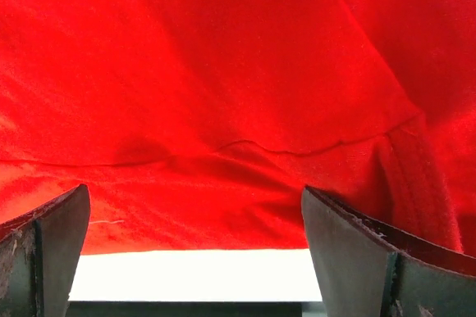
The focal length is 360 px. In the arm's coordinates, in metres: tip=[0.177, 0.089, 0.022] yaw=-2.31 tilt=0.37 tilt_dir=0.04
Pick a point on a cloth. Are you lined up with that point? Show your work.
Cloth: pixel (184, 67)
Spot straight below the gripper: (198, 184)
Error right in the picture ≈ -0.006 m
Error up in the picture ≈ 0.051 m
Picture right, in the arm's axes = (cos(yaw), sin(yaw)) = (cos(-2.31), sin(-2.31)) = (-0.674, -0.739)
Picture up, in the arm's axes = (-sin(yaw), cos(yaw)) = (0.739, -0.674)
Move = error right × picture right + error up × picture up = -0.006 × (-0.674, -0.739) + 0.051 × (0.739, -0.674) = (0.042, -0.030) m
Goal = tip + move = (0.177, 0.089) + (0.042, -0.030) = (0.219, 0.059) m
Distance to move = √(0.042² + (-0.030)²) = 0.052 m
Lined up (within 0.02 m)? 0.052 ≥ 0.02, so no
